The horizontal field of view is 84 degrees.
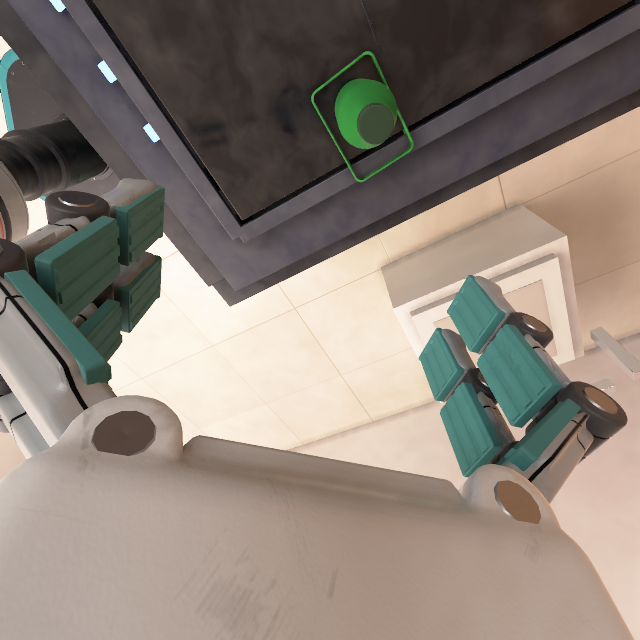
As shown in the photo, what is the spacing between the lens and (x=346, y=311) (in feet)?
5.653

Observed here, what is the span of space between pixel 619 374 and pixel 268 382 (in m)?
1.752

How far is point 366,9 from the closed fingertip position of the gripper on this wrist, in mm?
429

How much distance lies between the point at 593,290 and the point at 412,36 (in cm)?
170.6

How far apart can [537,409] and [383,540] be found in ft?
0.253

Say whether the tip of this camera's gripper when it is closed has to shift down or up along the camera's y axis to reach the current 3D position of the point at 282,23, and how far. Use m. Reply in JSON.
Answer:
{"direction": "up", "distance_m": 0.331}

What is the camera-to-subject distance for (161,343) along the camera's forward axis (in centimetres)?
184.3

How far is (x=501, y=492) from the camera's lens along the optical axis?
0.193 feet

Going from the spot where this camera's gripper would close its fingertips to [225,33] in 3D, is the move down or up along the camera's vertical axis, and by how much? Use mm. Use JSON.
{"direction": "up", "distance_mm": 324}

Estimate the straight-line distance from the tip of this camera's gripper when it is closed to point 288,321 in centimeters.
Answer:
161.8

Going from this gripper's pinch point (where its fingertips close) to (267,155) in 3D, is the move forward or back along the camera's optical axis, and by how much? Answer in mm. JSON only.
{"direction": "forward", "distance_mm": 347}

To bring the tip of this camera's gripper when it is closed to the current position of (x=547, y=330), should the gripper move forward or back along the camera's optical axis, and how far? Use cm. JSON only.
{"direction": "back", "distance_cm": 2.9}

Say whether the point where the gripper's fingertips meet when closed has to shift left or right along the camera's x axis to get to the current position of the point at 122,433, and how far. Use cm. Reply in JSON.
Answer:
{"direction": "left", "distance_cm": 2.3}

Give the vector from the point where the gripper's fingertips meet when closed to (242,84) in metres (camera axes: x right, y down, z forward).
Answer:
(-0.094, -0.283, 0.299)

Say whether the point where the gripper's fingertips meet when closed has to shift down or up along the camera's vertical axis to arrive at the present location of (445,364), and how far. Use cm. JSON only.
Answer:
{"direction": "down", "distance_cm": 3.3}

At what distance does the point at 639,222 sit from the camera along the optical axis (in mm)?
1462

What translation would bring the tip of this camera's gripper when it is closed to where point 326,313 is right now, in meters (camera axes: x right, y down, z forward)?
(0.035, -0.017, 1.582)

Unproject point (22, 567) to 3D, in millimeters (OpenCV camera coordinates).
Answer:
(-28, 23, 33)

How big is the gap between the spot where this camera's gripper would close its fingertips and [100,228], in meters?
0.078

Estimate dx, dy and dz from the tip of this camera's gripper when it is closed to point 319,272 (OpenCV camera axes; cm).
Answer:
(0.1, -20.0, 145.3)
